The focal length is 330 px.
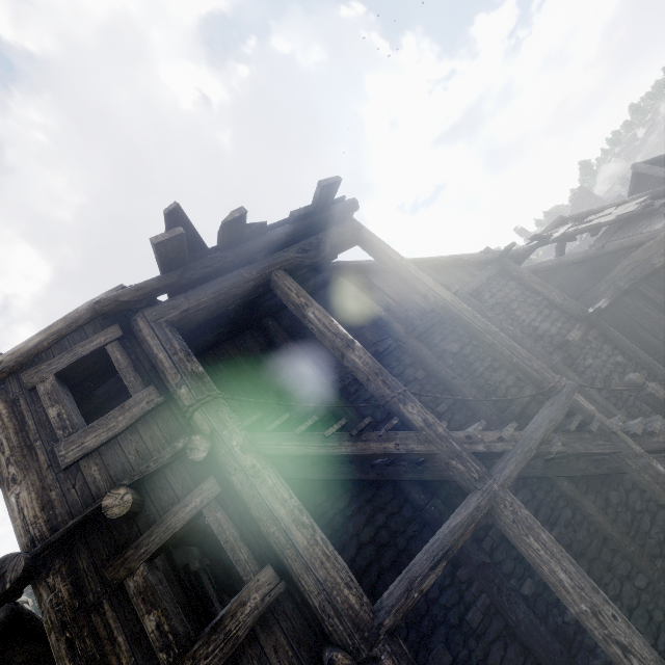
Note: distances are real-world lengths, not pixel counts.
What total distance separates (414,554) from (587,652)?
3112 millimetres

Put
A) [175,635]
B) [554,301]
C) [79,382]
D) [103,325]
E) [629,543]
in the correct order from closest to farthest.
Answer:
[175,635]
[103,325]
[79,382]
[629,543]
[554,301]

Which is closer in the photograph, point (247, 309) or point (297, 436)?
point (297, 436)

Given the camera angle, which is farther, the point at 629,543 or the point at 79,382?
the point at 629,543

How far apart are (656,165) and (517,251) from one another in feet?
55.0

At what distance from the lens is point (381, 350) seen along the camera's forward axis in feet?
24.9

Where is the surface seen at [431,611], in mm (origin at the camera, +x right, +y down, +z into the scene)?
(1629, 4579, 5457)

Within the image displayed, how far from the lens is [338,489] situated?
6293 mm

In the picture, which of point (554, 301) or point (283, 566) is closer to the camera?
point (283, 566)

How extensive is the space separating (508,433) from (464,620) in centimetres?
333

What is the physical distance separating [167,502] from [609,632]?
17.5 feet

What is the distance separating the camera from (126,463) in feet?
14.0

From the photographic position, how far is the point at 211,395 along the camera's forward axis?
462 centimetres

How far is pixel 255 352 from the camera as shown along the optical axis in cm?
756

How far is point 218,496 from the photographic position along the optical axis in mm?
4219

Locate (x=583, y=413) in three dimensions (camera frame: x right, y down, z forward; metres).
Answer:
(4.03, 1.29, 5.34)

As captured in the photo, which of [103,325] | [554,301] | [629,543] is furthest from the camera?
[554,301]

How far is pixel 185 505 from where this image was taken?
158 inches

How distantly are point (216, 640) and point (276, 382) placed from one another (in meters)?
4.37

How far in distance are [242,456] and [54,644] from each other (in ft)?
7.74

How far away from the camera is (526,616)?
5453 mm

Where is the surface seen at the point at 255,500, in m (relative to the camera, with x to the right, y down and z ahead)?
(-0.93, 2.02, 4.01)

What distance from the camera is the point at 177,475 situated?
4270mm
